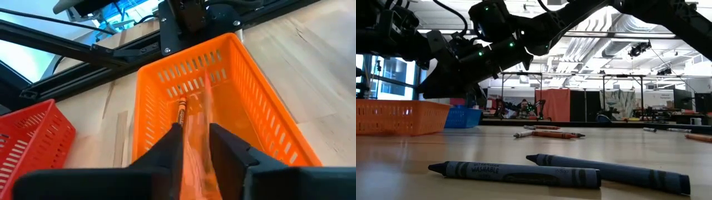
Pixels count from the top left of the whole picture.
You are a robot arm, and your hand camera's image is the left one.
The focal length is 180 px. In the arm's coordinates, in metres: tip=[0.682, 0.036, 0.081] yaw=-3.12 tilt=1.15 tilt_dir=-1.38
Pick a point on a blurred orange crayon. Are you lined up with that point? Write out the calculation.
Blurred orange crayon: pixel (208, 93)
Going straight down, the gripper lands at: (223, 175)
Gap right in the image ≈ -0.001 m
Gap up in the image ≈ 0.093 m
Image right, in the arm's axes = (cos(yaw), sin(yaw)) = (cos(-3.12), sin(-3.12)) = (-1.000, -0.022)
Image up, in the arm's axes = (-sin(yaw), cos(yaw)) = (0.022, -1.000)
Move = gap right × image right + gap up × image up = -0.001 × (-1.000, -0.022) + 0.093 × (0.022, -1.000) = (0.003, -0.093) m
New position = tip + move = (0.682, 0.036) + (0.003, -0.093) = (0.685, -0.057) m
Distance to move = √(0.003² + (-0.093)²) = 0.093 m
Lined up (within 0.02 m)? 0.093 ≥ 0.02, so no
